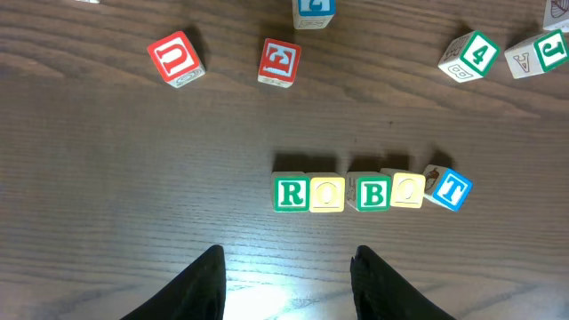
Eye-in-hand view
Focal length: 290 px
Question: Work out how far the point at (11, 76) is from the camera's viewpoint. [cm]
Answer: Roughly 23.4 centimetres.

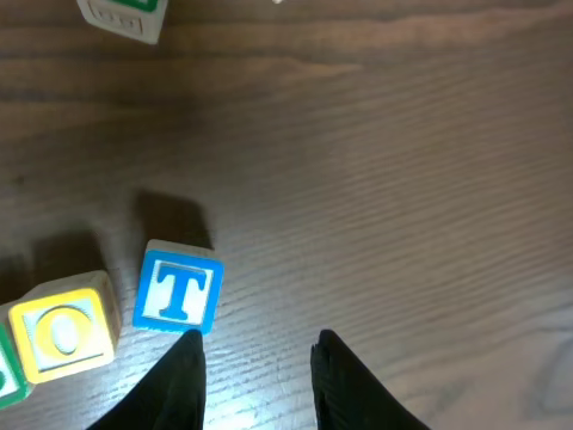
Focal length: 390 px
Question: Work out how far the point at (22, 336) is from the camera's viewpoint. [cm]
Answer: Roughly 12.8 centimetres.

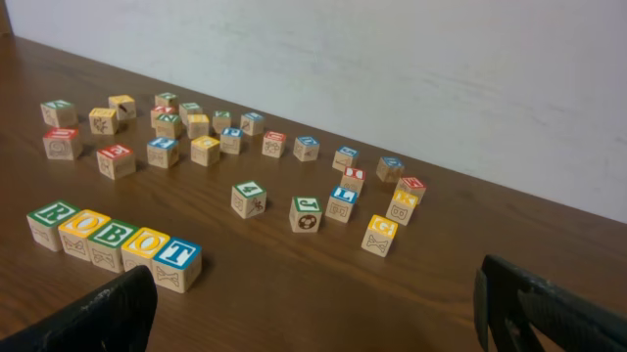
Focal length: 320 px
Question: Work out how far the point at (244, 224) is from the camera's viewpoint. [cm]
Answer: Roughly 36.5 centimetres.

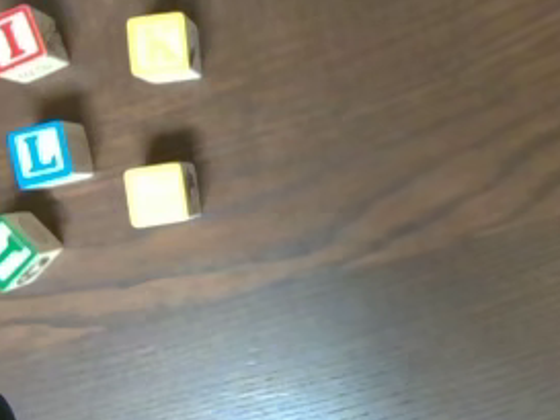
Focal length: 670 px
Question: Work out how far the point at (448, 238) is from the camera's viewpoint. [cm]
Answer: Roughly 36.6 centimetres.

